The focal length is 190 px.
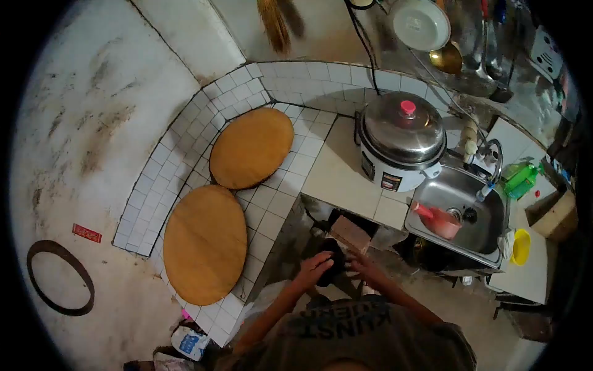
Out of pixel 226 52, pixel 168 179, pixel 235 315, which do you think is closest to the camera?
pixel 235 315

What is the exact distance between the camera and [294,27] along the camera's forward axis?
0.600m

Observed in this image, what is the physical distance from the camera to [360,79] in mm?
641

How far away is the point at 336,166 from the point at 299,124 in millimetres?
303

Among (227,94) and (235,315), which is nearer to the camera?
(235,315)

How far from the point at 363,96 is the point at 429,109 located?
32.2 centimetres

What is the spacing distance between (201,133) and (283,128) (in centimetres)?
55.8

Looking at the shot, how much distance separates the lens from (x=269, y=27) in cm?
50.0

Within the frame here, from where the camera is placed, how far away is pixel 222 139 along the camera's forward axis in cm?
101.8

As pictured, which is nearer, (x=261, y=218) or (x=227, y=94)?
(x=261, y=218)

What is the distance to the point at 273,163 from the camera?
864 millimetres

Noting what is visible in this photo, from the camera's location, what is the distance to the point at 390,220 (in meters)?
0.644

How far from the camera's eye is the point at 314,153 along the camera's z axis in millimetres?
853

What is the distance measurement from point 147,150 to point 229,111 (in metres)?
0.574

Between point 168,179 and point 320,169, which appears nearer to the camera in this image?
point 320,169

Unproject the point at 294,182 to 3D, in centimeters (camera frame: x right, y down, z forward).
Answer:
(-2.6, -2.2, 81.7)

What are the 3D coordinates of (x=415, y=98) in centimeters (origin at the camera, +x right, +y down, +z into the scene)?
(35.4, -27.5, 46.8)

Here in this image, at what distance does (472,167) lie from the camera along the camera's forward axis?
576mm

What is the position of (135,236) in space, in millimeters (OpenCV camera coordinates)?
(-1004, 299, 797)

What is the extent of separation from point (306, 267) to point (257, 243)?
1.137 feet

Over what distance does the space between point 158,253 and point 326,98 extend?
1.371 metres

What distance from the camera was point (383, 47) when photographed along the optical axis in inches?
17.98

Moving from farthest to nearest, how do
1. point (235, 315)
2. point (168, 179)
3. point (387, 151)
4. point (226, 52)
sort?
1. point (168, 179)
2. point (226, 52)
3. point (235, 315)
4. point (387, 151)
